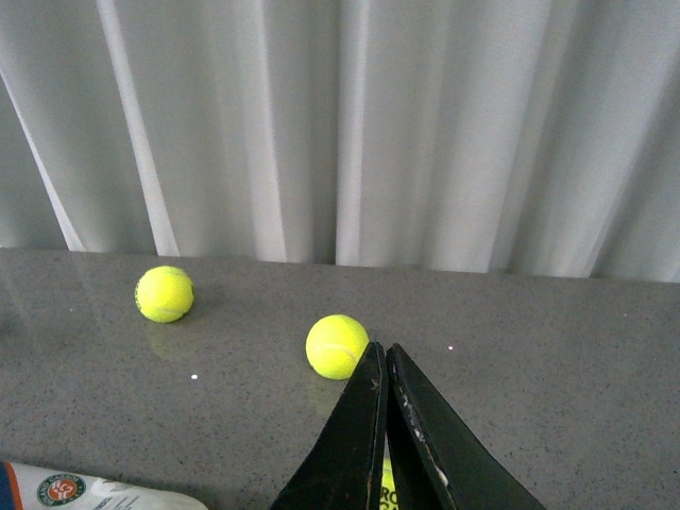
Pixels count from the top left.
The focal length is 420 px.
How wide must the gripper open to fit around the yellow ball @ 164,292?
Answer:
65 millimeters
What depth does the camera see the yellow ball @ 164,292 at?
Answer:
500 millimeters
